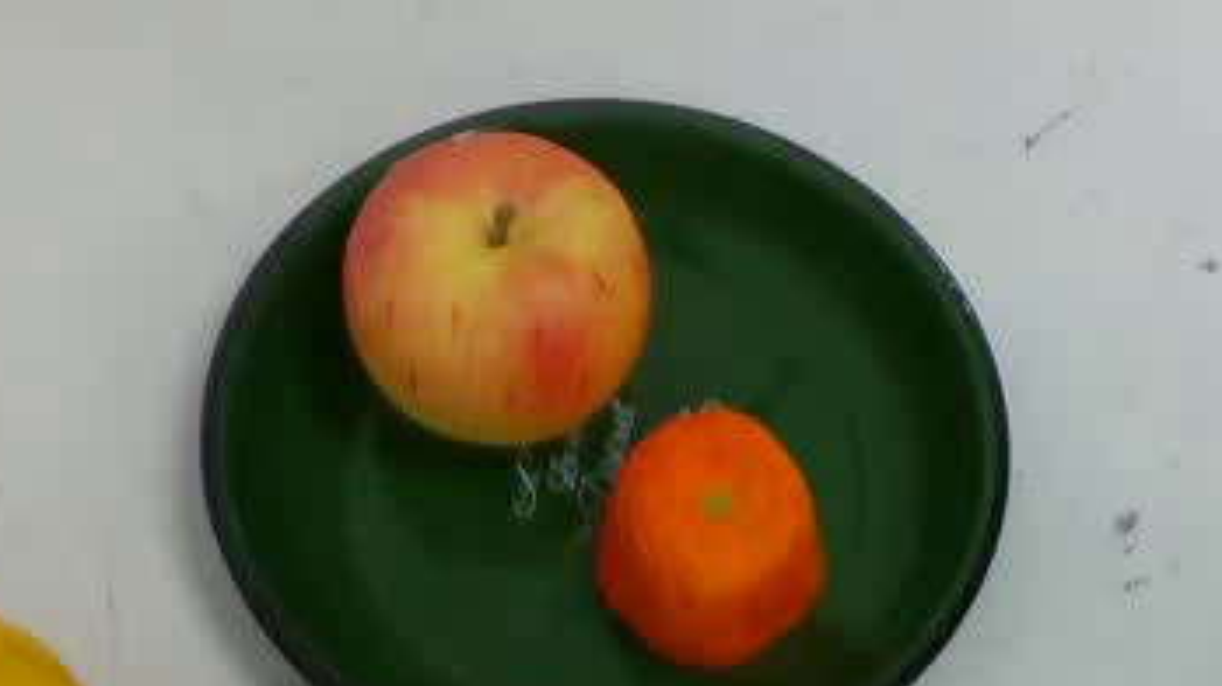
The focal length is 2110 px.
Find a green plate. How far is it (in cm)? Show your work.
Pixel: (418, 572)
Edges: (204, 449), (1006, 449)
Apparent span = 1006 - 204 = 802 px
True span ~ 21.9 cm
Distance from the camera = focal length * true span / apparent span = 2110 * 21.9 / 802 = 57.6 cm
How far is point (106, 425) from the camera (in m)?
0.603
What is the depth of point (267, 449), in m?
0.583
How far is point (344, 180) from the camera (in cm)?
61.7
